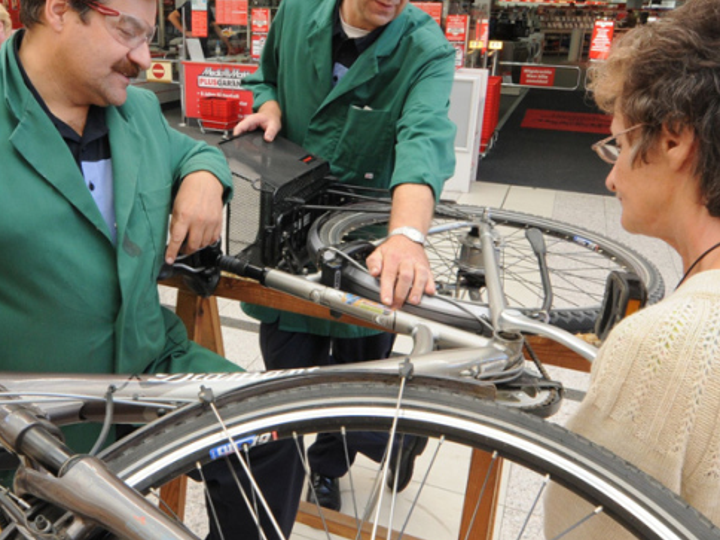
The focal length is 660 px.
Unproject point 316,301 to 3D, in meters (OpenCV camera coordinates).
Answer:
(-0.08, 0.06, 1.22)

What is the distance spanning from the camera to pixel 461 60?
6147mm

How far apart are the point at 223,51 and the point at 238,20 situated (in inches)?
19.8

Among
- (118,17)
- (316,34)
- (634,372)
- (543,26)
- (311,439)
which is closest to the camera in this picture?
(634,372)

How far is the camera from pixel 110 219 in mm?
1227

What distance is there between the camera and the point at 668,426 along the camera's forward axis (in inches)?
27.2

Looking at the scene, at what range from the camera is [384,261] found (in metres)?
1.16

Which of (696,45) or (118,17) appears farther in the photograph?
(118,17)

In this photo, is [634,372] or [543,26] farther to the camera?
[543,26]

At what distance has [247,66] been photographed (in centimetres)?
700

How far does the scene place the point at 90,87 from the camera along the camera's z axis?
1.17 metres

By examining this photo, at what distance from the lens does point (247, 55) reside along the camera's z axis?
7.68 metres

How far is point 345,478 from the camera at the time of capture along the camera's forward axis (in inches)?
90.3

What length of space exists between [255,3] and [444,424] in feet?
24.6

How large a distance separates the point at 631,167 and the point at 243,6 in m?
7.13

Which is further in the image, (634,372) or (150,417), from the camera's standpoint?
(150,417)

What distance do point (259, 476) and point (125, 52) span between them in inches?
31.3

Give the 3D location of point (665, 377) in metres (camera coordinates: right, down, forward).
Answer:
(0.32, 0.11, 0.69)

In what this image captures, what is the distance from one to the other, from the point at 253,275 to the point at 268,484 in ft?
1.31

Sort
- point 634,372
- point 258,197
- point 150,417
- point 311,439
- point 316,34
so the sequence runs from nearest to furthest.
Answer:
point 634,372
point 150,417
point 258,197
point 316,34
point 311,439

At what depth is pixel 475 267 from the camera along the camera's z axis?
1.75 m

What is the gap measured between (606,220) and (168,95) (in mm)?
8110

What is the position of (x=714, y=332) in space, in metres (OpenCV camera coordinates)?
(0.37, 0.07, 0.68)
